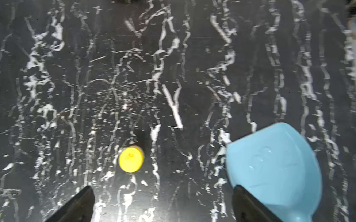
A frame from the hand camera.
closer to camera (the lid at x=131, y=158 vs the blue scoop at x=274, y=163):
lid
direct distance the point at x=43, y=79–the point at x=109, y=128 (centimetres):
14.6
est. distance the lid at x=131, y=158 to the point at x=187, y=85 (centimetres):
15.2
viewer distance to the point at x=315, y=126 (centimetres):
28.9
depth of the point at x=266, y=115 (centimetres):
27.9
